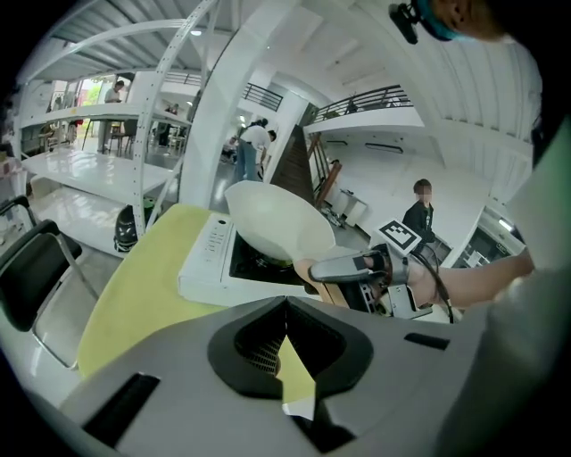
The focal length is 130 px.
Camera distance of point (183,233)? Approximately 0.373 m
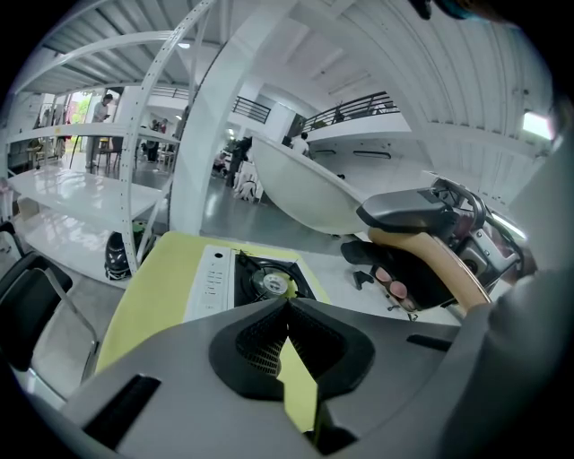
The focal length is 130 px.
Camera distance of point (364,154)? Approximately 2.988 m
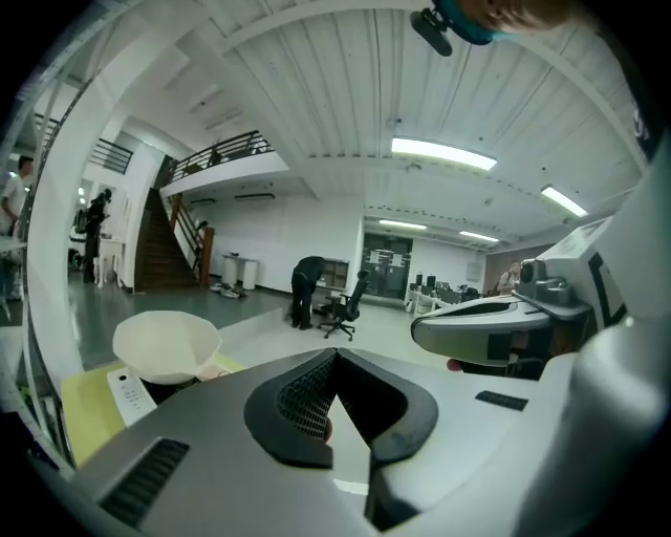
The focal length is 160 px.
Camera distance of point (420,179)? Approximately 2.380 m
